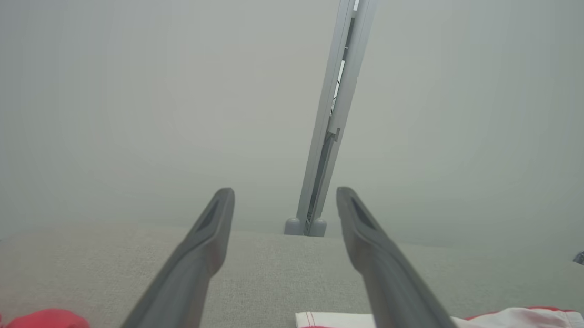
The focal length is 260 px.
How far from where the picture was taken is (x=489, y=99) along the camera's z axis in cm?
63.9

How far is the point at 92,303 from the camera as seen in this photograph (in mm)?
245

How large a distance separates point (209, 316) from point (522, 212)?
94.7cm

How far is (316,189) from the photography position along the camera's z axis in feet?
2.32

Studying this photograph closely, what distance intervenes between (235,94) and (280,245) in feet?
1.16

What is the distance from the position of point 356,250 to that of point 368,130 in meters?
0.60

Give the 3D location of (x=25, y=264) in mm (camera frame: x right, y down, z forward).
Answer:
(-315, 118, 283)

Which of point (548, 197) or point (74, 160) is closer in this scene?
point (74, 160)

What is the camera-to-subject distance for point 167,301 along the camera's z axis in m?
0.06

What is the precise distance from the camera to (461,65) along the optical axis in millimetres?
606

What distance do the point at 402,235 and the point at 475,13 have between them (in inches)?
23.14

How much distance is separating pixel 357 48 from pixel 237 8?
10.45 inches

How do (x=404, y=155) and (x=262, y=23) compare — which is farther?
(x=404, y=155)

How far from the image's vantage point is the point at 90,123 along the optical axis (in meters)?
0.57

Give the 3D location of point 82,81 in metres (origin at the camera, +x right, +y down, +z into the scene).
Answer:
(-0.443, -0.176, 0.538)

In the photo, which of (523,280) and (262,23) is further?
(262,23)

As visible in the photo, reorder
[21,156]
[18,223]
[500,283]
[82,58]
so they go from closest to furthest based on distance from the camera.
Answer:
1. [500,283]
2. [82,58]
3. [21,156]
4. [18,223]

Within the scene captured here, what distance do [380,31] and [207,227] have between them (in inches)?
24.29

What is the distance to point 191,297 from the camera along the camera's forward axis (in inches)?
2.53

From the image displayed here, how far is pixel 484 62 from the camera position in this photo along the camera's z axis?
60.6cm

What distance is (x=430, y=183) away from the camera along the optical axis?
0.71 meters

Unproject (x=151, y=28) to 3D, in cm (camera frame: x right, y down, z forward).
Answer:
(-28.0, -27.1, 51.7)

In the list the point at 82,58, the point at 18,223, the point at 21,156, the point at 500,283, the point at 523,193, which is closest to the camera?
the point at 500,283
